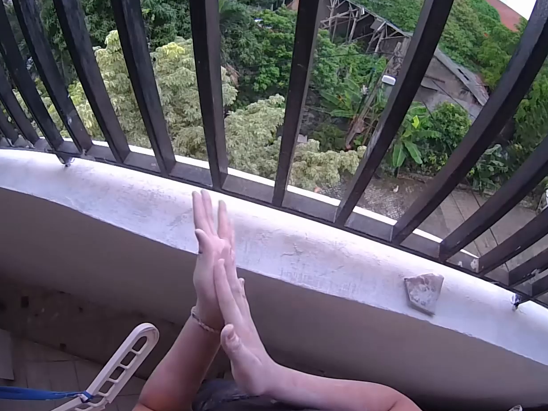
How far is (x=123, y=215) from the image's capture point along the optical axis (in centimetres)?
51.1

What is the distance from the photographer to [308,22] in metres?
0.208

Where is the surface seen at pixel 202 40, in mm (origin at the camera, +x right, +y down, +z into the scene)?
(-76, -181, 252)

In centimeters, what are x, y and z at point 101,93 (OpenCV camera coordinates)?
(-29.1, -19.1, 37.0)

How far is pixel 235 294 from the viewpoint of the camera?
0.300m

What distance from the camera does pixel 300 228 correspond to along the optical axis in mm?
541

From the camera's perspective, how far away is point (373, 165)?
330 millimetres

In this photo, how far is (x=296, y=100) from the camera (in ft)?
0.947

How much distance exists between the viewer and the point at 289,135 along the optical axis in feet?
1.105

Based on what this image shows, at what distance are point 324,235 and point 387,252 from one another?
142 millimetres

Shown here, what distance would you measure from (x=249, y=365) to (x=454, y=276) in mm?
506

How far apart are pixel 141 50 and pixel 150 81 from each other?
0.054 meters

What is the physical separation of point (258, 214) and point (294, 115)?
10.89 inches

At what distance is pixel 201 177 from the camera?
0.498 metres

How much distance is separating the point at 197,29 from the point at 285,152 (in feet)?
0.640

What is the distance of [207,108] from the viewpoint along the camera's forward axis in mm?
335

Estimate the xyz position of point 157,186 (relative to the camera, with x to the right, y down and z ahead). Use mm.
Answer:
(-256, -43, 565)
